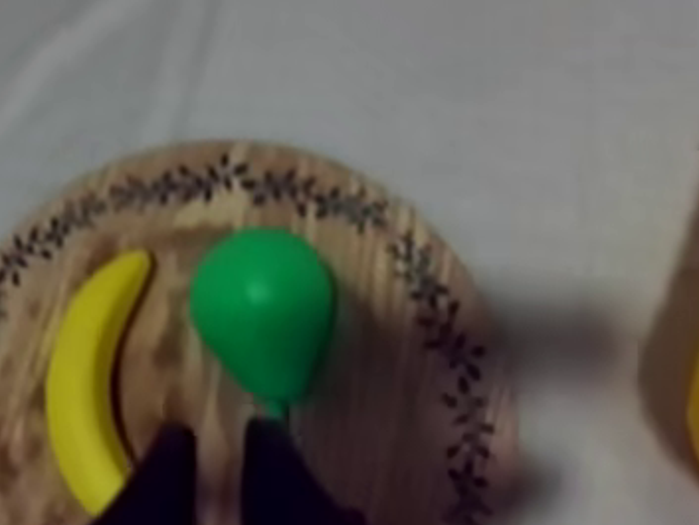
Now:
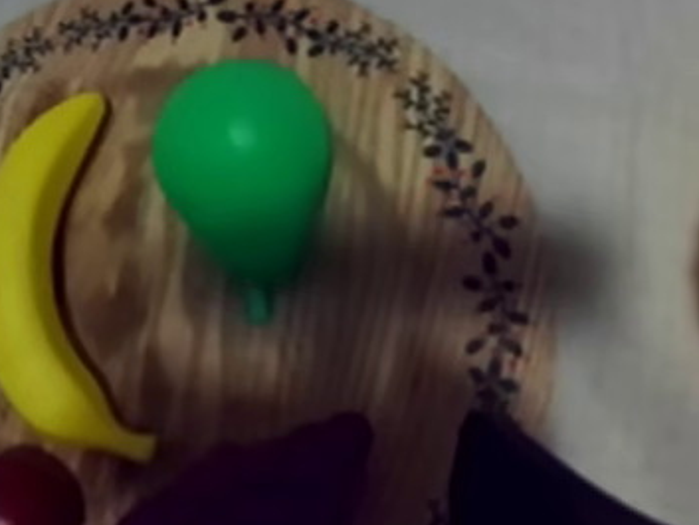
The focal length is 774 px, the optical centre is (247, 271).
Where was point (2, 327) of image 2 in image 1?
[72, 443]
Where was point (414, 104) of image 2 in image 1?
[402, 256]
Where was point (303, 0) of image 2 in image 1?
[311, 170]
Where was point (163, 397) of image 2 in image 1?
[203, 497]
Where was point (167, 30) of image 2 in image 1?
[200, 196]
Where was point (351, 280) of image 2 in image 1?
[352, 401]
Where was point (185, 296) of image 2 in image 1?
[219, 416]
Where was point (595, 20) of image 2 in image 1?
[555, 170]
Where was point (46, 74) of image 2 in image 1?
[100, 231]
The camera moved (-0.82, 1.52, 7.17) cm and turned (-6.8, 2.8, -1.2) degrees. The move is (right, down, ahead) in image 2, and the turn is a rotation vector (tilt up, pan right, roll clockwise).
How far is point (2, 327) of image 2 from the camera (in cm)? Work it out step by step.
Same point in image 1: (72, 443)
Lens distortion: too large to triangulate
Estimated depth ~ 27.8 cm
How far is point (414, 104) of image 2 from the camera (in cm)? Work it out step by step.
Same point in image 1: (402, 256)
Lens distortion: too large to triangulate
Estimated depth ~ 28.4 cm
